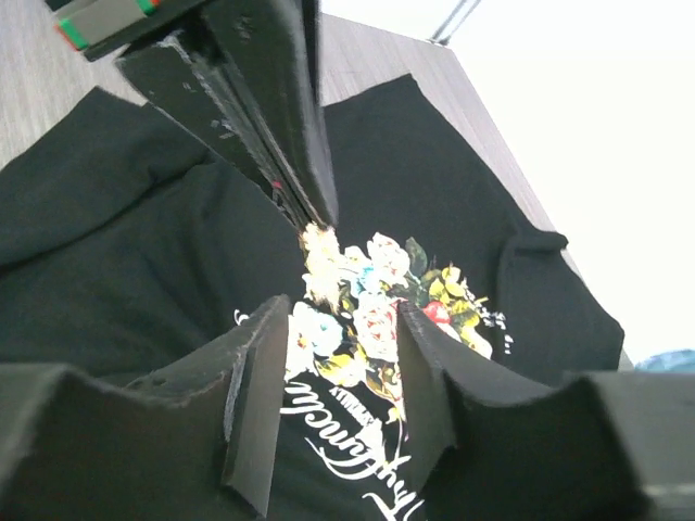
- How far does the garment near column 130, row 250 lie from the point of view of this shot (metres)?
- About 0.300 metres
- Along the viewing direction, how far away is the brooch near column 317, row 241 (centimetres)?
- About 15.7 centimetres
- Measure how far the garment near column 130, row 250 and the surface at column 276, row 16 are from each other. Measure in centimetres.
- About 24.1 centimetres
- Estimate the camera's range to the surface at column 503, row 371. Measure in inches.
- About 3.3 inches
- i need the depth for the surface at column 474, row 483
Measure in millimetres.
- About 66 millimetres
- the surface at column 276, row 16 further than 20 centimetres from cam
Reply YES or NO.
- NO
